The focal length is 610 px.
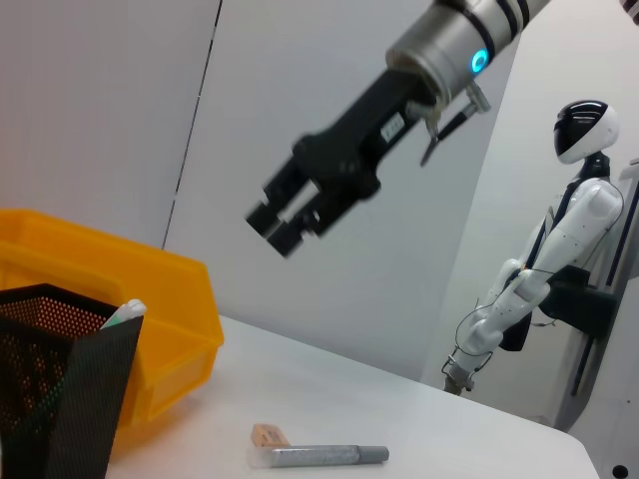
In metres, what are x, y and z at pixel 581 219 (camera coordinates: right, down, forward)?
(0.776, -0.067, 1.776)

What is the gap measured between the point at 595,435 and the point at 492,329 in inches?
18.66

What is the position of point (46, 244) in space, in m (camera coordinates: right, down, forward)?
(-0.239, 0.002, 0.550)

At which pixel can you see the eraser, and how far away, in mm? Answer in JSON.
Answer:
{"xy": [271, 435], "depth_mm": 491}

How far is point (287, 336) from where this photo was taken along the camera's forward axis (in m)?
0.851

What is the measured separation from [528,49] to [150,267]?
2.153 m

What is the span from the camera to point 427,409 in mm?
678

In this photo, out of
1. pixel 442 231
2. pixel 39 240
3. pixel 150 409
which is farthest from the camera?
pixel 442 231

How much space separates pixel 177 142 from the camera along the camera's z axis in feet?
2.780

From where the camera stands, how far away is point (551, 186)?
2.312 m

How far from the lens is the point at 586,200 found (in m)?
1.781

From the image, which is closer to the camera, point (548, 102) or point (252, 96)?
point (252, 96)

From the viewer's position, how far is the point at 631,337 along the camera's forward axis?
187.0 centimetres

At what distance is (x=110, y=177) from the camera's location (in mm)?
721

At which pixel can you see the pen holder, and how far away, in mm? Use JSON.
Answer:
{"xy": [60, 379], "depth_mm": 308}

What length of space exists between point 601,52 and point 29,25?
220.9 centimetres

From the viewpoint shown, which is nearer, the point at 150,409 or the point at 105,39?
the point at 150,409

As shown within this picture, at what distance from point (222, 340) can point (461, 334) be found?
157.9 centimetres

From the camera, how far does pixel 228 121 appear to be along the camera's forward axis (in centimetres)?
84.8
